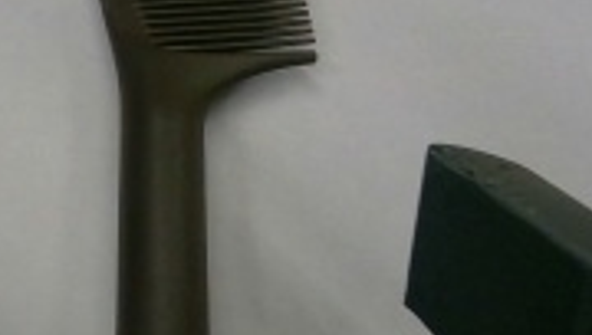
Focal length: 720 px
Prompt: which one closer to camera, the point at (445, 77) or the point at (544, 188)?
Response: The point at (544, 188)

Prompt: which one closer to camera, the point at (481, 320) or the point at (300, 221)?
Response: The point at (481, 320)

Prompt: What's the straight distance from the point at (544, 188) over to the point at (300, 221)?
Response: About 6.8cm

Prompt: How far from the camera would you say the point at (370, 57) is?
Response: About 17.3cm

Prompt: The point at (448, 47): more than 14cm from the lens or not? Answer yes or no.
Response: Yes

